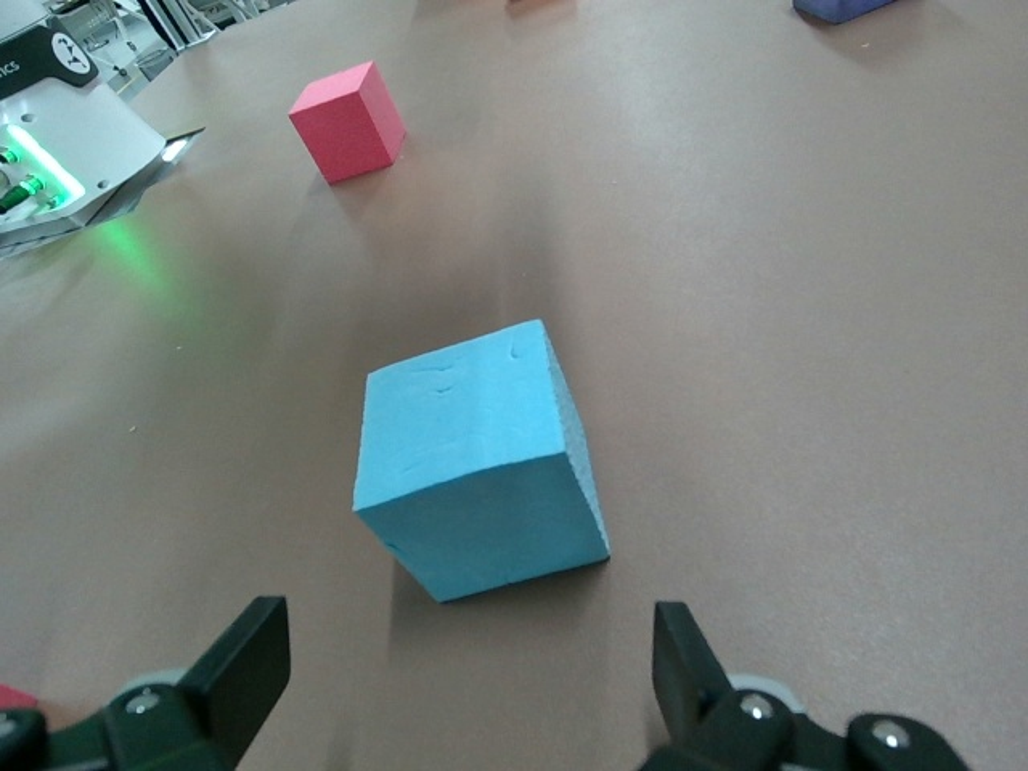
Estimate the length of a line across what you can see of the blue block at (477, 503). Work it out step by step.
True size ~ 8.0 cm
Endpoints: (437, 351), (499, 587)
Apparent size = sqrt((499 - 437)**2 + (587 - 351)**2) = 244 px
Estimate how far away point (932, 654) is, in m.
0.157
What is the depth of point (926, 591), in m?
0.167
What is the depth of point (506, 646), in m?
0.193
